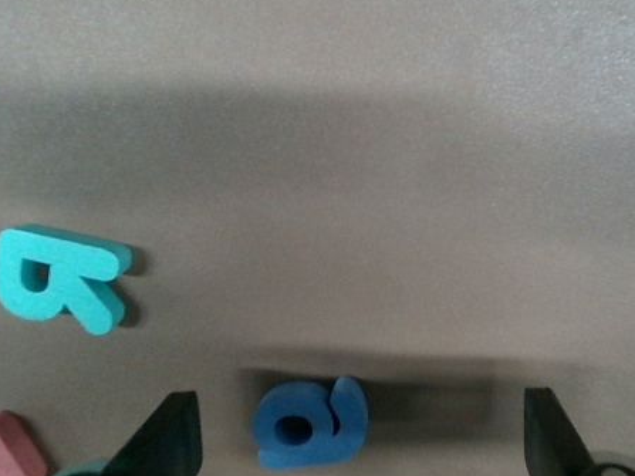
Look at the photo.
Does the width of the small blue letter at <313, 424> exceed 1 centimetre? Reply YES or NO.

YES

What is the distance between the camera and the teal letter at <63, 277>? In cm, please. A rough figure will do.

~15 centimetres

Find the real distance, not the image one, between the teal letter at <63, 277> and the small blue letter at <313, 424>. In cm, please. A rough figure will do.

~8 centimetres

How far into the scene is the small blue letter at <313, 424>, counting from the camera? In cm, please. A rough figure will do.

~16 centimetres

